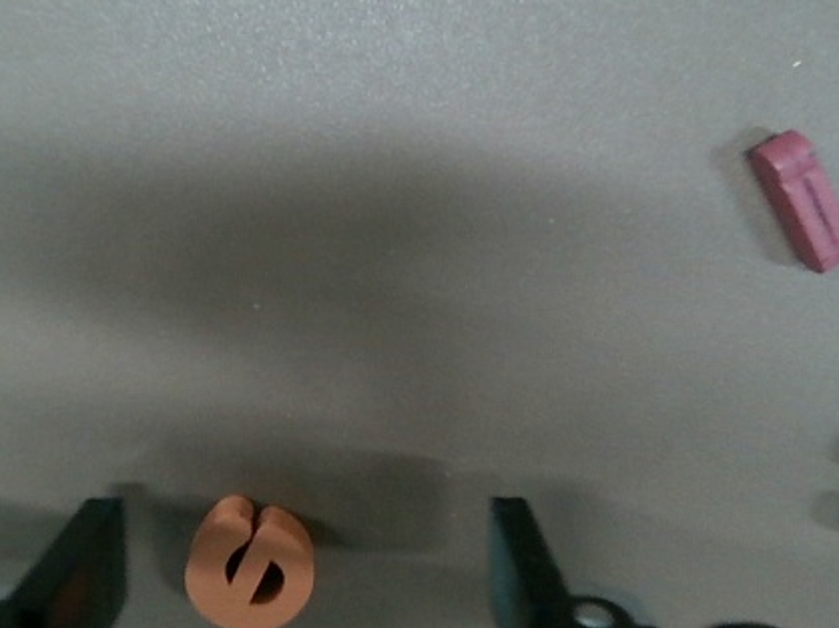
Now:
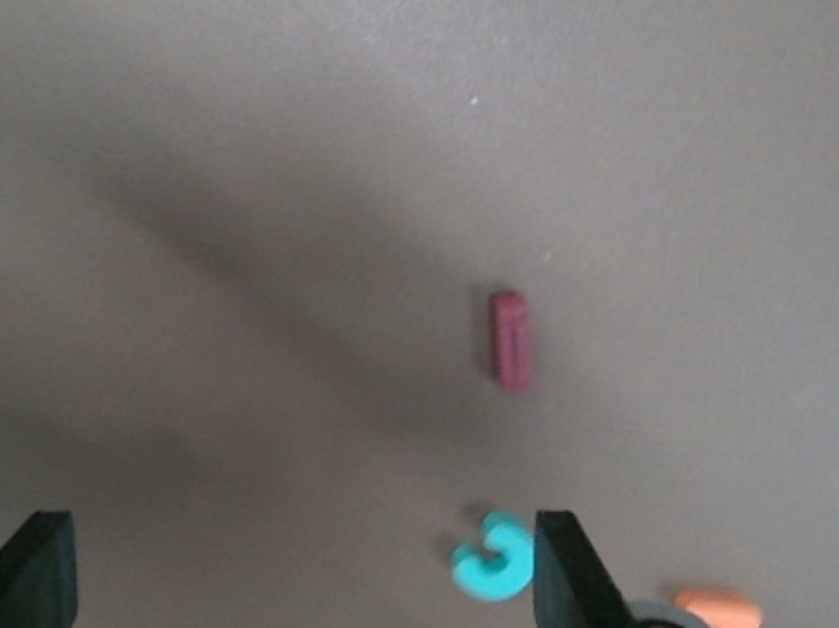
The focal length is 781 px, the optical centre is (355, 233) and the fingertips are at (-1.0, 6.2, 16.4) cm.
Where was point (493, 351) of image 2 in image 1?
[786, 222]
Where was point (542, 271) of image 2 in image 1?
[801, 87]
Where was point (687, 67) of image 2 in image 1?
out of view
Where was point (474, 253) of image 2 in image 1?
[697, 106]
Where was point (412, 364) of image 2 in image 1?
[679, 291]
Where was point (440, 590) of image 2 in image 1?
out of view
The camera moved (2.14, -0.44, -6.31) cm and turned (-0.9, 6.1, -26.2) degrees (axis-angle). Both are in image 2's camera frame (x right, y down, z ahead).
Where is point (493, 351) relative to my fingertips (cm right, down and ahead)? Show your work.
Match in image 1: (786, 222)
Lens distortion: small
With the camera's turn undone = (786, 222) rotated by (0.9, -6.1, 26.2) degrees = (651, 375)
Shift in x = 651 - 493 = 158 px
Pixels from centre = 651 - 355 = 296 px
Depth = (focal length × move right - pixels from centre × move ahead) / shift = (781 × 2.14 - 296 × (-6.31)) / 158 = (1671.34 - (-1867.76)) / 158 = 3539.1 / 158 = 22.4 cm
Right of the camera = (x - centre x) × depth / focal length = (493 - 355) × 22.4 / 781 = 4.0 cm
Down from the camera = (y - centre y) × depth / focal length = (351 - 233) × 22.4 / 781 = 3.4 cm
From the fingertips = (right, down, depth) - fingertips = (4.0, 3.4, 22.4) - (-1.0, 6.2, 16.4) = (5.0, -2.8, 6.0) cm
Between the fingers? no
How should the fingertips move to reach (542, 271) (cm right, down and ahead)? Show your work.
Match in image 1: (801, 87)
Lens distortion: small
With the camera's turn undone = (801, 87) rotated by (0.9, -6.1, 26.2) degrees = (719, 266)
Shift in x = 719 - 542 = 177 px
Pixels from centre = 719 - 355 = 364 px
Depth = (focal length × move right - pixels from centre × move ahead) / shift = (781 × 2.14 - 364 × (-6.31)) / 177 = (1671.34 - (-2296.84)) / 177 = 3968.18 / 177 = 22.4 cm
Right of the camera = (x - centre x) × depth / focal length = (542 - 355) × 22.4 / 781 = 5.4 cm
Down from the camera = (y - centre y) × depth / focal length = (271 - 233) × 22.4 / 781 = 1.1 cm
From the fingertips = (right, down, depth) - fingertips = (5.4, 1.1, 22.4) - (-1.0, 6.2, 16.4) = (6.4, -5.1, 6.0) cm
Between the fingers? no
